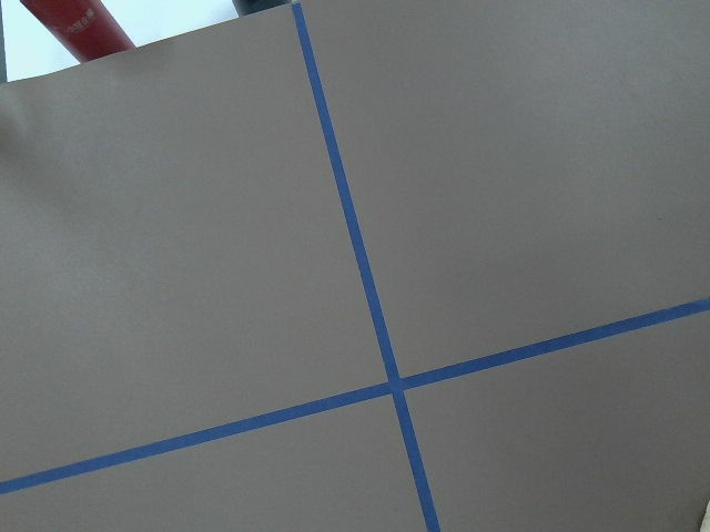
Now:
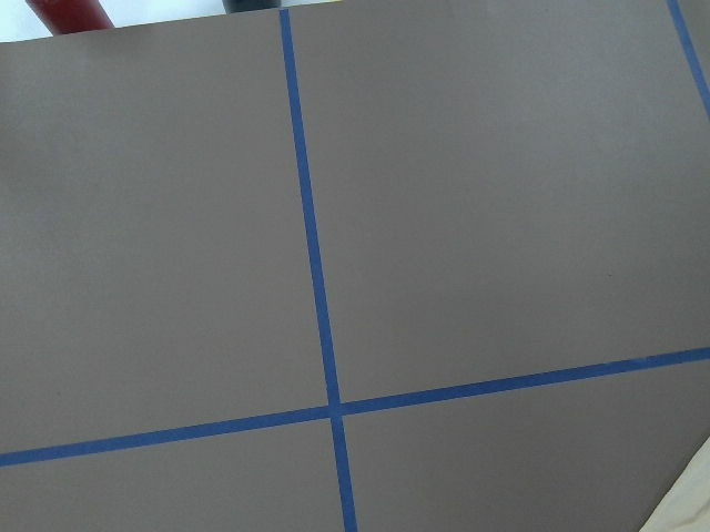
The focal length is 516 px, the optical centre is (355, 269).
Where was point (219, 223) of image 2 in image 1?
[260, 218]
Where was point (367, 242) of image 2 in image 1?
[406, 218]
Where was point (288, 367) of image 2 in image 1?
[345, 349]
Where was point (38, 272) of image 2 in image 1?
[97, 286]
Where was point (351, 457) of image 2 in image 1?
[417, 430]
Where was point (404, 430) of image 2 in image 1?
[467, 398]
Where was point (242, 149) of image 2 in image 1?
[273, 144]
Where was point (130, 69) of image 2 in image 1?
[157, 83]
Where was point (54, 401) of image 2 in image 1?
[128, 406]
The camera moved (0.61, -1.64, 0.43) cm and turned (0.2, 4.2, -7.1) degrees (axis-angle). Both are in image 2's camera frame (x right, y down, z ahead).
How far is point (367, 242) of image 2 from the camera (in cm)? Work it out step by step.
In image 1: (406, 218)
Lens distortion: small
Corrected for the turn = (406, 218) rotated by (-0.2, -4.2, 7.1) degrees = (374, 224)
Disparity in y = 224 - 242 = -18 px
Pixels from centre = 224 - 269 = -45 px
Depth = (focal length * move down - pixels from centre * move ahead) / disparity = (516 * (-1.64) - (-45) * 0.43) / (-18) = (-846.24 - (-19.35)) / (-18) = -826.89 / (-18) = 45.9 cm
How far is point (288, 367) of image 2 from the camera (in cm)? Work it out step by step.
In image 1: (345, 349)
Lens distortion: small
Corrected for the turn = (345, 349) rotated by (-0.2, -4.2, 7.1) degrees = (297, 347)
Disparity in y = 347 - 367 = -20 px
Pixels from centre = 347 - 269 = 78 px
Depth = (focal length * move down - pixels from centre * move ahead) / disparity = (516 * (-1.64) - 78 * 0.43) / (-20) = (-846.24 - 33.54) / (-20) = -879.78 / (-20) = 44.0 cm
